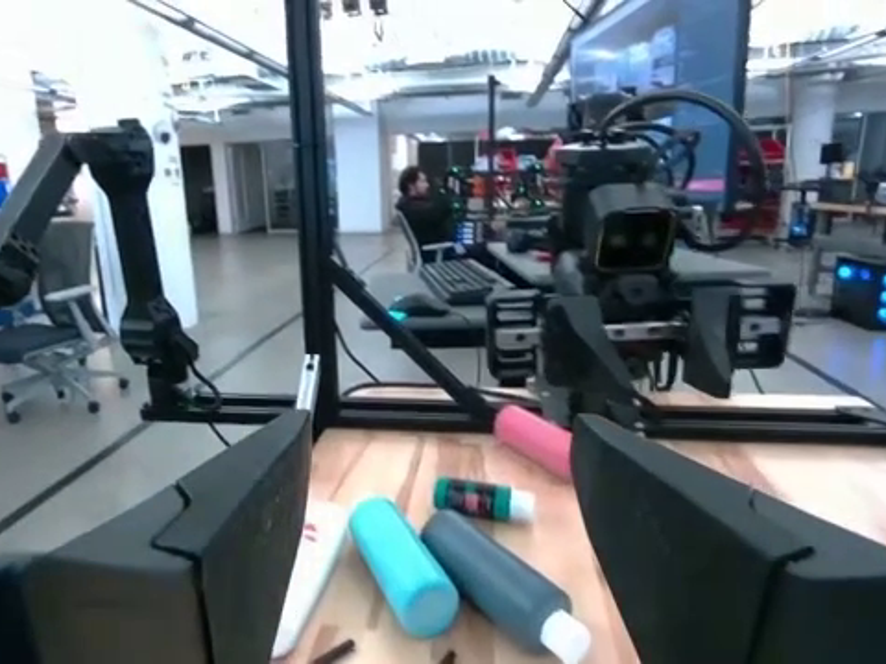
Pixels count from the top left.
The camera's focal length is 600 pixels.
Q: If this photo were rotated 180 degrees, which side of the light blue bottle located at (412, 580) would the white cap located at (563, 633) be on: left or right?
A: left
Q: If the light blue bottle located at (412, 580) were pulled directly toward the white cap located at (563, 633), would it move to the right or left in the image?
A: right
